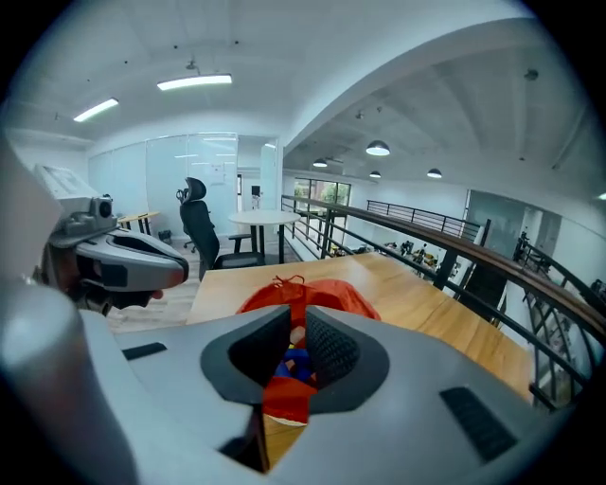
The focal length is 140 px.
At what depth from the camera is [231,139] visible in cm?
255.5

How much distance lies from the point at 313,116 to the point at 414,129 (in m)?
3.738

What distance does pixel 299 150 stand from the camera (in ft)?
16.979

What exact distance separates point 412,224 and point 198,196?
58.85 inches

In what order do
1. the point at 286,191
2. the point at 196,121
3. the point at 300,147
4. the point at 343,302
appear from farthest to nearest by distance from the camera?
1. the point at 286,191
2. the point at 300,147
3. the point at 196,121
4. the point at 343,302

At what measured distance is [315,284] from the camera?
21.0 centimetres

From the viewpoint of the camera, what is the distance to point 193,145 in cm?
229.2

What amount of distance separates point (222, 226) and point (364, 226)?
7517 millimetres

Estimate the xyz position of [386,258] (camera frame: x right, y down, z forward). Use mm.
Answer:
(548, 133, 817)

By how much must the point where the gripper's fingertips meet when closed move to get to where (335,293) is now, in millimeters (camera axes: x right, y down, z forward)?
(56, 25, 82)

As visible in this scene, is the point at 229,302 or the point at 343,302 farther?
the point at 229,302

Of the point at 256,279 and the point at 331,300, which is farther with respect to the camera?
the point at 256,279

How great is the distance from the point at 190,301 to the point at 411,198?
25.399ft

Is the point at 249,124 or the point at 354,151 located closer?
the point at 249,124

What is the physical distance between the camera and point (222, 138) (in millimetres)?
2473

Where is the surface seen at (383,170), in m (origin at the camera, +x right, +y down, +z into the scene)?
(4.058, -3.257, 5.958)

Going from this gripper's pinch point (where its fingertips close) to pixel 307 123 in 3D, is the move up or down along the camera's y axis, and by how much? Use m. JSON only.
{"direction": "up", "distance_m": 1.774}

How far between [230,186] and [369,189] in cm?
735.9

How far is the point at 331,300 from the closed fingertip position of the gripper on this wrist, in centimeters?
10.1

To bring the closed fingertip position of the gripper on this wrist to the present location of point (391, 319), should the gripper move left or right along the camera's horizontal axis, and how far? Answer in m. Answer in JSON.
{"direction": "right", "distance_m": 0.305}

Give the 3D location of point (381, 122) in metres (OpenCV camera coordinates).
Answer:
(2.341, -3.317, 3.131)

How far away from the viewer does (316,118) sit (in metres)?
1.616

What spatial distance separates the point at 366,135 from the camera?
4130mm

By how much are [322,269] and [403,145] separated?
6.219 metres

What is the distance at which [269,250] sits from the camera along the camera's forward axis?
9.476 ft

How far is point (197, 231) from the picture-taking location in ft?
2.886

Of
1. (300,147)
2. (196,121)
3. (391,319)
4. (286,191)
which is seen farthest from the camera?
(286,191)
